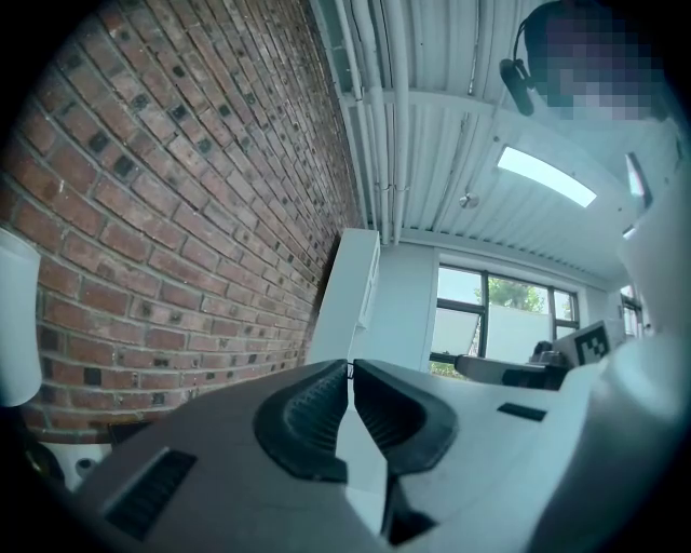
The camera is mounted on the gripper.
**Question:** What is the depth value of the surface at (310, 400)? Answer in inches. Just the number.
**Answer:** 2.7

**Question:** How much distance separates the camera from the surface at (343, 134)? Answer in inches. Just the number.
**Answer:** 39.2

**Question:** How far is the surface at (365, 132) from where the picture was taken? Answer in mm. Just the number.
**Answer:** 974

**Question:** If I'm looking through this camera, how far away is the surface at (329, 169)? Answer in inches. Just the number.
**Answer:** 36.1

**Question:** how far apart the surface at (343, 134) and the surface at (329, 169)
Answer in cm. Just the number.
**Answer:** 40.8

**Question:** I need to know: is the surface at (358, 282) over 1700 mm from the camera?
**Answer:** No

